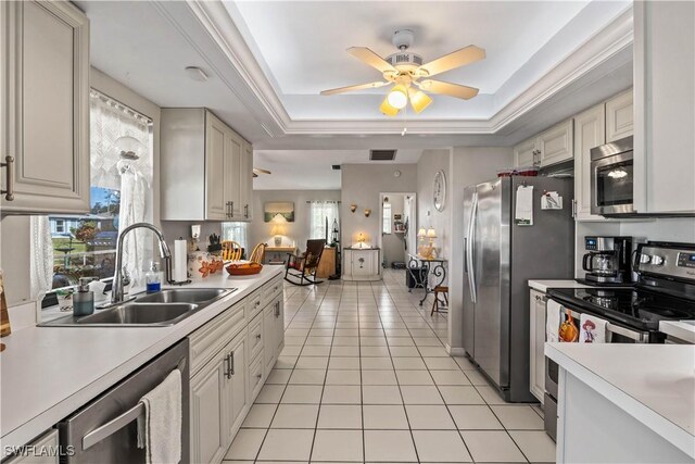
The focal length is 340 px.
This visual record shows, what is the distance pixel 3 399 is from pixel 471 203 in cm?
299

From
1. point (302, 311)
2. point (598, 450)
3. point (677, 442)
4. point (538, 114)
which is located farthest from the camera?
point (302, 311)

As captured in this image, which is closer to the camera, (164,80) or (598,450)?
(598,450)

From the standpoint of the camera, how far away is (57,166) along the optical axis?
46.1 inches

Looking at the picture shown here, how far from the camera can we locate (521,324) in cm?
253

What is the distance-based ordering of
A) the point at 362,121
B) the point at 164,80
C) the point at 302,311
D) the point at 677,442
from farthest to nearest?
the point at 302,311 → the point at 362,121 → the point at 164,80 → the point at 677,442

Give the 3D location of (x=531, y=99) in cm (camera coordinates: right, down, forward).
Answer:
(126, -91, 234)

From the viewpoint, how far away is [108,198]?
6.68 feet

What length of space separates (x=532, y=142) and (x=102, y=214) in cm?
331

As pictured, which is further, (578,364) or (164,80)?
(164,80)

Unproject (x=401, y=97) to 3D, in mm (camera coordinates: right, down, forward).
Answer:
(334, -837, 2119)

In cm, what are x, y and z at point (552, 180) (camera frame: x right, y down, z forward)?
(150, -37, 250)

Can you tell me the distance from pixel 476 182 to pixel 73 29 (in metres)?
3.15

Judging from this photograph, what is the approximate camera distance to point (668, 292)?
6.08 ft

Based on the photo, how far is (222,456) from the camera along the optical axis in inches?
69.3

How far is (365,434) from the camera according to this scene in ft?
6.84

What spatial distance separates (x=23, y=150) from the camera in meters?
1.05

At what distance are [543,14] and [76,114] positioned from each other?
2343 mm

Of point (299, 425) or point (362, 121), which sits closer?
point (299, 425)

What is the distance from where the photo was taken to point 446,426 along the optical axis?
216cm

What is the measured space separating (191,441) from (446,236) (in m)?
4.43

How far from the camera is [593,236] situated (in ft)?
8.05

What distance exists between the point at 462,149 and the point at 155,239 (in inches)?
112
